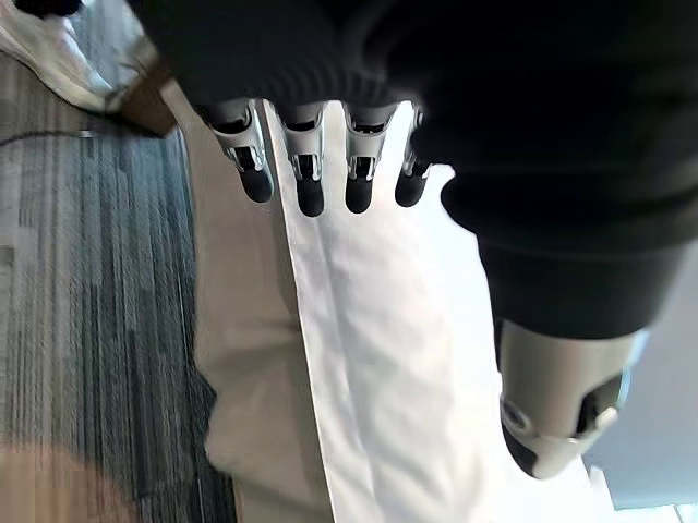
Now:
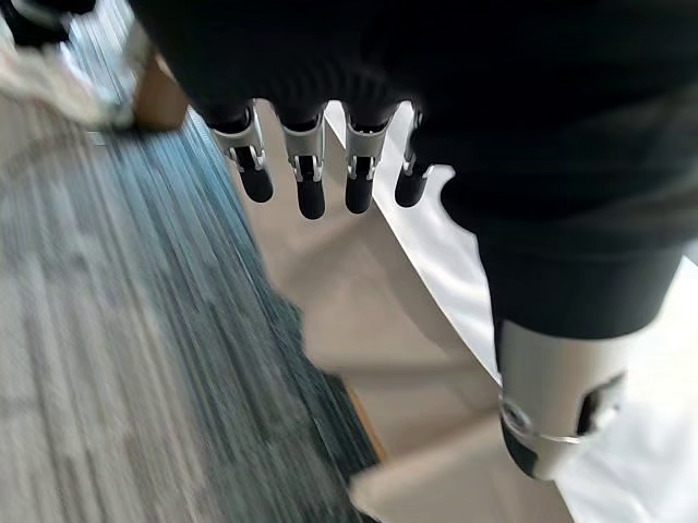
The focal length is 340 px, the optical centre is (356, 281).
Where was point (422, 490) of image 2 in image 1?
out of view
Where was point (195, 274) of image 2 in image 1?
[127, 295]
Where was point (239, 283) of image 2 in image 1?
[170, 315]
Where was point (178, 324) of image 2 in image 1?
[90, 348]
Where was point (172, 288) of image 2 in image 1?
[97, 306]
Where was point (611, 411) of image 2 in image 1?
on the gripper
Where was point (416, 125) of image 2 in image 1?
on the gripper
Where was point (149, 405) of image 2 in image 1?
[30, 435]
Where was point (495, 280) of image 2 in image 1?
on the gripper
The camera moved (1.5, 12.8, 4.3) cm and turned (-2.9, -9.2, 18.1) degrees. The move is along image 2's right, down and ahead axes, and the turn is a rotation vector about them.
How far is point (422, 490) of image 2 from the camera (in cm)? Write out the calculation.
Same point in image 1: out of view, so can't triangulate
Depth by eye ≈ 27.1 cm
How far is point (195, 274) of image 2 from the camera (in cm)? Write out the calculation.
Same point in image 1: (127, 295)
Lens distortion: small
Corrected for the turn = (127, 295) rotated by (2.9, 9.2, -18.1) degrees = (211, 334)
Disparity in y = 334 - 274 = 60 px
Pixels from centre = 334 - 281 = 53 px
Depth = (focal length · move down - pixels from centre · move ahead) / disparity = (340 · 12.8 - 53 · 4.3) / 60 = (4352 - 227.9) / 60 = 4124.1 / 60 = 68.7 cm
